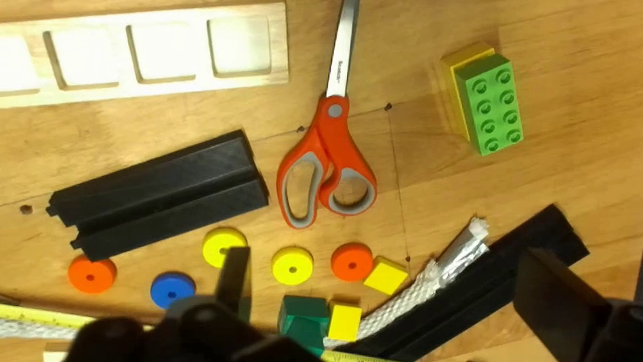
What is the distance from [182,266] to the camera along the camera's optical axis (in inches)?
16.66

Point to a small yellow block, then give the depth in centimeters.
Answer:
(344, 321), 45.9 centimeters

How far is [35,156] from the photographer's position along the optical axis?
354 millimetres

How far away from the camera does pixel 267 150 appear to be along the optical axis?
1.257 feet

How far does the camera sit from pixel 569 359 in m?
0.133

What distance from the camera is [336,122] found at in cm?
36.8

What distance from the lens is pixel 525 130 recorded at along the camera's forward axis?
16.26 inches

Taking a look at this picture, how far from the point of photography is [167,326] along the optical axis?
115mm

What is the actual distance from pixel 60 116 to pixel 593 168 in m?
0.431

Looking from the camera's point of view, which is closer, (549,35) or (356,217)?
(549,35)

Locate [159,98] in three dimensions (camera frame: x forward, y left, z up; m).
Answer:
(0.348, 0.115, 0.058)

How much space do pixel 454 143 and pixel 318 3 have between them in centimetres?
15.8

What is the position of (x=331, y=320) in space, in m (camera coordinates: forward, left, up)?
(0.456, -0.009, -0.129)

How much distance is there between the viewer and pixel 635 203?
1.546ft

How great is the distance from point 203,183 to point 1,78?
0.493 feet

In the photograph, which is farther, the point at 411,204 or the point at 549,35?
the point at 411,204

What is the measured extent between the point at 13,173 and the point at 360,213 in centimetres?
27.2

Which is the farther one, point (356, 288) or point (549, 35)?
point (356, 288)

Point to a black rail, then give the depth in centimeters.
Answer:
(161, 197), 37.7 centimeters
